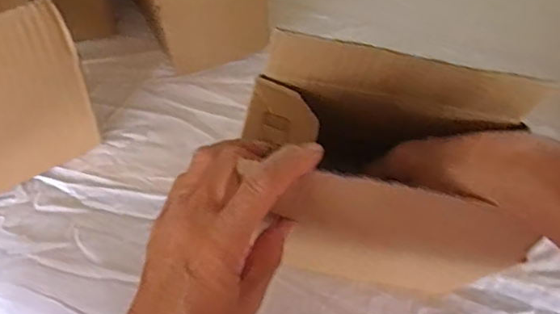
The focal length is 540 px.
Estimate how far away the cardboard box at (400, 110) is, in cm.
35.9
